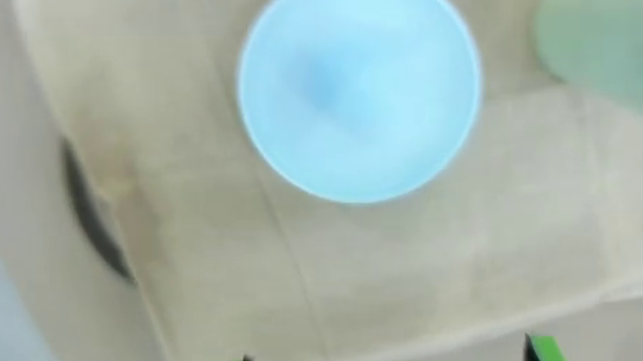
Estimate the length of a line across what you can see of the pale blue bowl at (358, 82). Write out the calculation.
Physical span ≈ 12.5 cm
Edge pixels: (238, 84), (479, 84)
Span in the image = 479 - 238 = 241 px
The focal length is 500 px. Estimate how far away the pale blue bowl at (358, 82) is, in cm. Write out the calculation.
Depth = focal length × physical span / span in the image = 500 × 12.5 / 241 = 25.9 cm
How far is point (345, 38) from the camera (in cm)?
25.6
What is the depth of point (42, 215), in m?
0.278
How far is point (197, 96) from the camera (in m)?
0.271
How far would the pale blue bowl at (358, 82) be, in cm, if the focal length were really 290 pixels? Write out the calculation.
Depth = focal length × physical span / span in the image = 290 × 12.5 / 241 = 15.0 cm
